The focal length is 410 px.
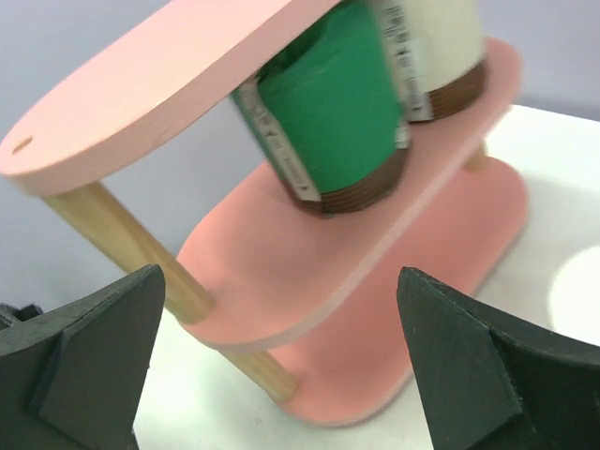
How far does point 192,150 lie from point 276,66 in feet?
1.31

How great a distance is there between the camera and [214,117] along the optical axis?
24.48 inches

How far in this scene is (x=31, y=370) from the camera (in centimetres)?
7.0

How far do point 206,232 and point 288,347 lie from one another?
0.556ft

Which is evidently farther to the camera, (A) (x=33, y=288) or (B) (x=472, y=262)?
(A) (x=33, y=288)

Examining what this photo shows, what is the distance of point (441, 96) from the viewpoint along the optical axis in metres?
0.33

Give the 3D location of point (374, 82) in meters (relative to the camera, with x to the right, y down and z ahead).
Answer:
(0.049, -0.094, 0.270)

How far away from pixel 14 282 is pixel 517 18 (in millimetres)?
769

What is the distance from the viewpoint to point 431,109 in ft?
1.12

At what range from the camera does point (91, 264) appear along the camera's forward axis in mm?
610

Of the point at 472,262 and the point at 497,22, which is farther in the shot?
the point at 497,22

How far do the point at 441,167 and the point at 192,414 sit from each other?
399 millimetres

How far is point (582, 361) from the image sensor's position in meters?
0.07

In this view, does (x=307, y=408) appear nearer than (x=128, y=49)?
No

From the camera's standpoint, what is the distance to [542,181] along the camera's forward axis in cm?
50.1

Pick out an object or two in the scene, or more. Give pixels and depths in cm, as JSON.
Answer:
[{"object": "green-wrapped brown roll", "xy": [330, 122], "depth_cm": 26.7}, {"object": "pale roll", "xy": [442, 47], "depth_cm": 31.0}]

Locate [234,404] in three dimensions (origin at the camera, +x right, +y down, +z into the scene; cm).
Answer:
(-7.6, 20.9, 47.2)

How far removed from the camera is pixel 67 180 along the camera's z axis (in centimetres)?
18.0
